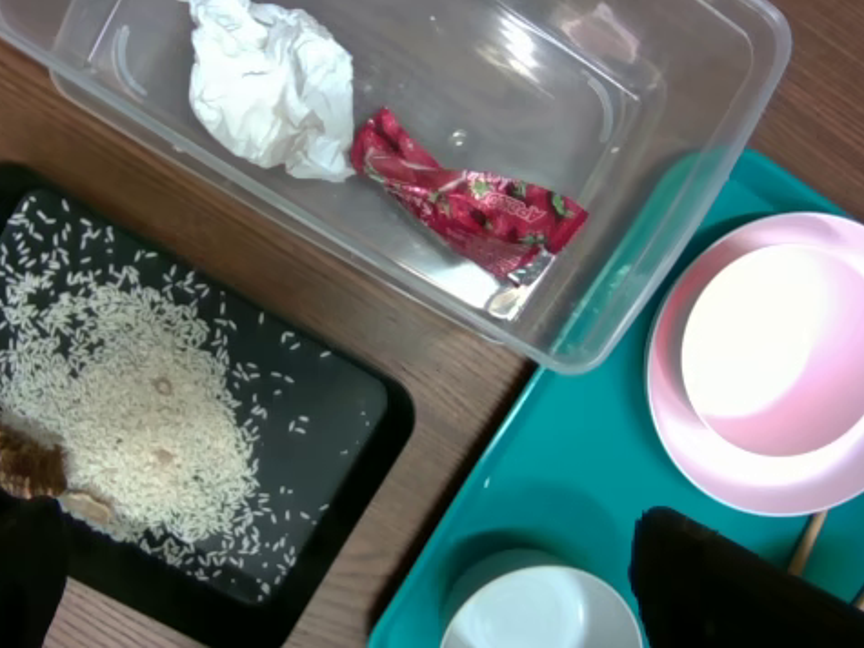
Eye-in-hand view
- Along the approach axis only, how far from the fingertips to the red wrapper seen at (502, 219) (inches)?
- 9.1 in
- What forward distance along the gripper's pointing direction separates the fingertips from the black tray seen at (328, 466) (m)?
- 0.217 m
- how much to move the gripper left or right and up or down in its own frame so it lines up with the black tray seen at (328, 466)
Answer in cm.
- 1.5 cm to the left and 16.8 cm down
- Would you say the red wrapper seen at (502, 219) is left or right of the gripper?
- Right
